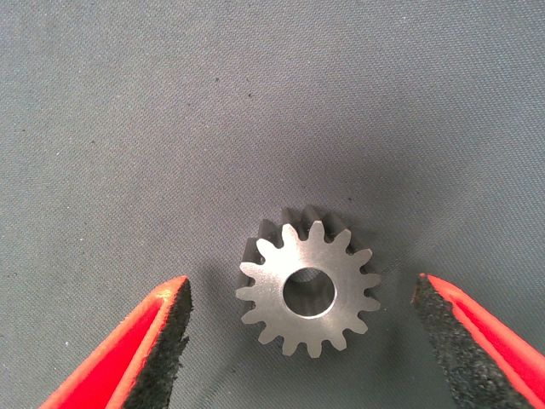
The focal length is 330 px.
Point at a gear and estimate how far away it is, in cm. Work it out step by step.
Position in the image: (300, 308)
Edge pixels: (282, 336), (340, 221)
Span in pixels = sqrt((340 - 282)^2 + (336 - 221)^2) = 129 px
Actual span: about 3.8 cm
Depth = focal length * actual span / span in pixels = 330 * 3.8 / 129 = 9.7 cm
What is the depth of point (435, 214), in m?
0.115
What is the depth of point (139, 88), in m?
0.109
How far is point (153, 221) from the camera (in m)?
0.116
